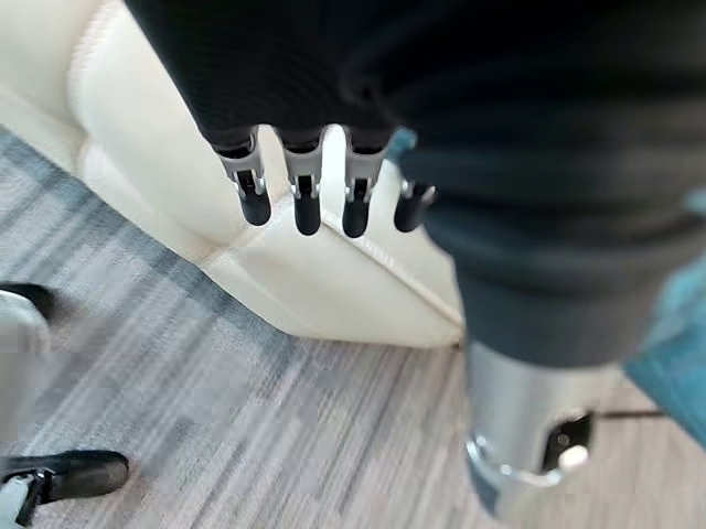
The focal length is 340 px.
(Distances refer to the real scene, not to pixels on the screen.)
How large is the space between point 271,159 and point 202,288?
1.357 feet

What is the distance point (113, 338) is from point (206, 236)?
28.1cm

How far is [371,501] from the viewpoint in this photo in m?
0.762

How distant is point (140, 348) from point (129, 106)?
417mm

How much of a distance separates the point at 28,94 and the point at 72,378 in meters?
0.390

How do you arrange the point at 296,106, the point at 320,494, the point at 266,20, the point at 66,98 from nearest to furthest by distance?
the point at 266,20, the point at 296,106, the point at 66,98, the point at 320,494

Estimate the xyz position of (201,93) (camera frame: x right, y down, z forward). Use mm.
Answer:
(-34, -41, 74)

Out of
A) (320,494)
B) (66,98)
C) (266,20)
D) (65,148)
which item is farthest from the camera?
(320,494)

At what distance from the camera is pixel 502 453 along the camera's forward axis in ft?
0.262

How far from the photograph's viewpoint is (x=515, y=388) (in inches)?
2.81

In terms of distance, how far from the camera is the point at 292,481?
673 mm

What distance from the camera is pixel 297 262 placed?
36.8 cm

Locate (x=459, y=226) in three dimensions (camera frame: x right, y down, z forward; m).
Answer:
(0.018, -0.011, 0.063)

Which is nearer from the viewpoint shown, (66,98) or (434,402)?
(66,98)

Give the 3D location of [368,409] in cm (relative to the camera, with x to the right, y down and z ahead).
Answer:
(1.9, 27.9, 77.5)

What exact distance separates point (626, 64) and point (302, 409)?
723mm

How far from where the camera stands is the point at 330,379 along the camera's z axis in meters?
0.730

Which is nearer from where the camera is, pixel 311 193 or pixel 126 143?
pixel 311 193

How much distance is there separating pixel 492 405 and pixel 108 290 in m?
0.652

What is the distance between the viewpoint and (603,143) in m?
0.047

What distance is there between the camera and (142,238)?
590mm

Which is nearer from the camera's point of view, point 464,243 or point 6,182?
point 464,243

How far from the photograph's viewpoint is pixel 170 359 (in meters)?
0.590
